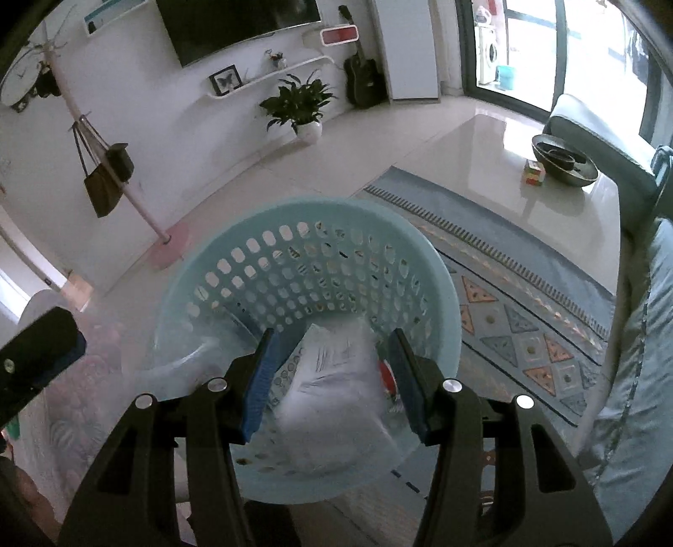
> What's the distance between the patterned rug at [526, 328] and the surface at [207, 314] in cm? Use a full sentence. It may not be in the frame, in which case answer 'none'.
The segment joining the patterned rug at [526, 328] and the surface at [207, 314] has a length of 48.9 cm.
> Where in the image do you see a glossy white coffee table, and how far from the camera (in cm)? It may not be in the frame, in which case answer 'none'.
[526, 202], 52.2 cm
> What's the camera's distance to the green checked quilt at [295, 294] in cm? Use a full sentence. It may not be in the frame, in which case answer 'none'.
none
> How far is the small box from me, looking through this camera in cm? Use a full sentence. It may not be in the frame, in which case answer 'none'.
Seen from the camera, the small box lies at a depth of 53.6 cm.
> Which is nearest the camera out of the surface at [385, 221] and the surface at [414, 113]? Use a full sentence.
Of the surface at [385, 221] and the surface at [414, 113], the lower depth value goes to the surface at [385, 221].
